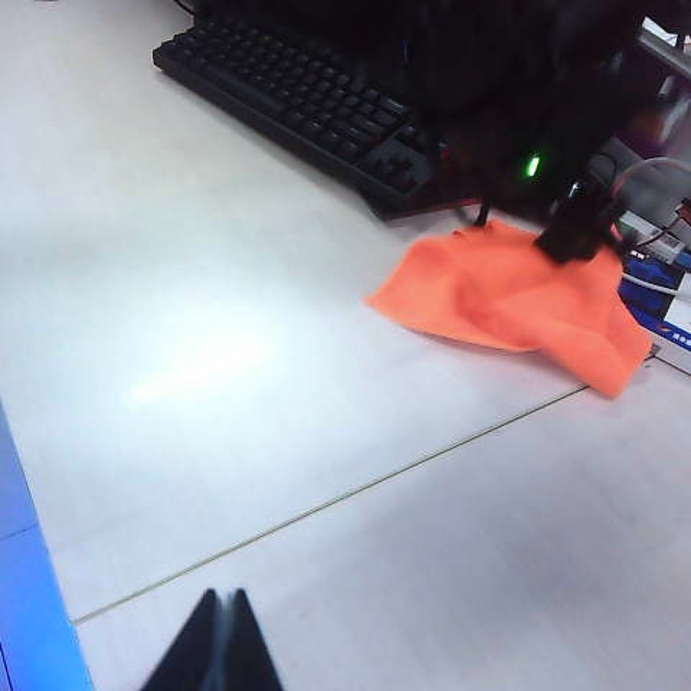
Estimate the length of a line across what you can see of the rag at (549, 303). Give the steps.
True span: about 21.1 cm
Edges: (405, 255), (648, 336)
Apparent span = sqrt((648 - 405)^2 + (336 - 255)^2) = 256 px
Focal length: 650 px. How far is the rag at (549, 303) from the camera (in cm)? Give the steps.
Distance = focal length * true span / apparent span = 650 * 21.1 / 256 = 53.6 cm
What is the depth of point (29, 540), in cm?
124.7
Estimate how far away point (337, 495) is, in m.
0.453
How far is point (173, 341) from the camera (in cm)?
52.4
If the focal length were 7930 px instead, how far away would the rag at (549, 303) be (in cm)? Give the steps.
Distance = focal length * true span / apparent span = 7930 * 21.1 / 256 = 653.6 cm
